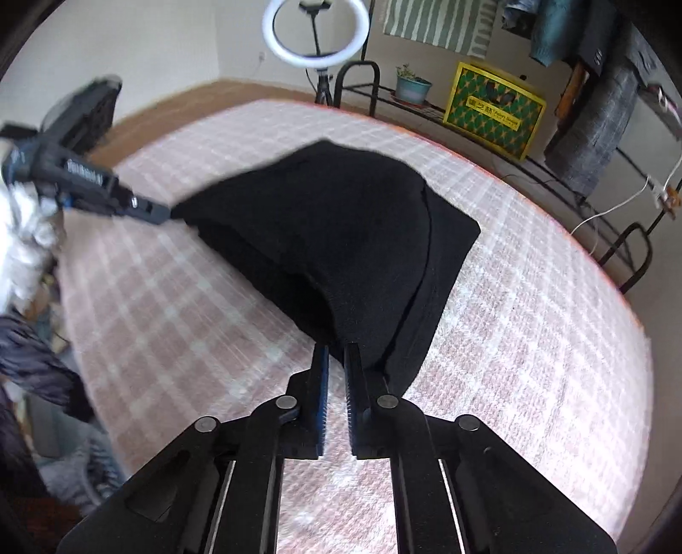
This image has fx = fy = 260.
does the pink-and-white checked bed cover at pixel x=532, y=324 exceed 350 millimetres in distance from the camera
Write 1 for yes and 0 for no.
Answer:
0
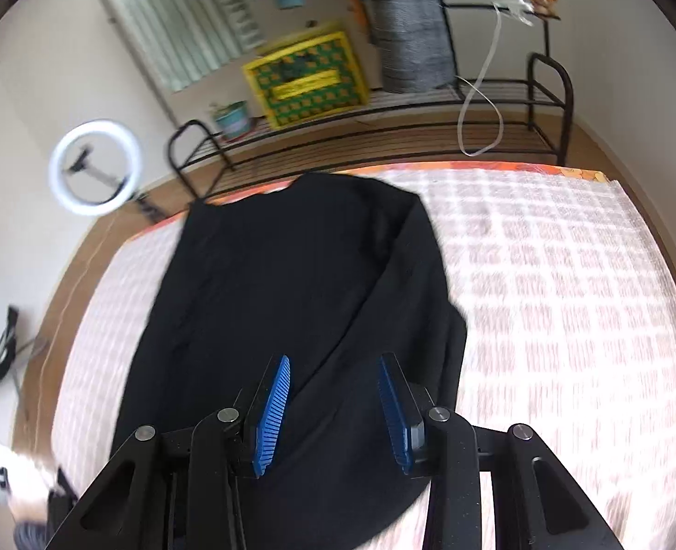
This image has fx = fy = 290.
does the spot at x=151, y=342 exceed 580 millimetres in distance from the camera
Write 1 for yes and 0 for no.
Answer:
0
